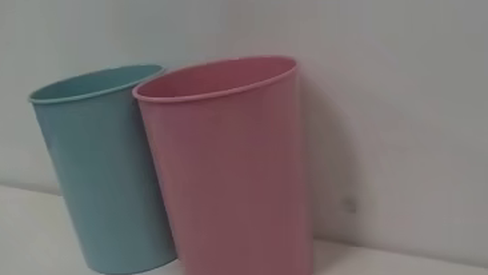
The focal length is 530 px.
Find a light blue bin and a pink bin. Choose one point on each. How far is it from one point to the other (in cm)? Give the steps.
Light blue bin: at (99, 148), depth ~ 56.6 cm
Pink bin: at (230, 160), depth ~ 47.0 cm
Difference in the image plane ~ 13.7 cm
Depth difference = 56.6 - 47.0 = 9.6 cm
Distance = sqrt(difference in the image plane**2 + depth difference**2) = sqrt(13.7**2 + 9.6**2) = 16.7 cm
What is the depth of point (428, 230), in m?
0.548
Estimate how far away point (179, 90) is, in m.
0.578
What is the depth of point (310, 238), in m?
0.557
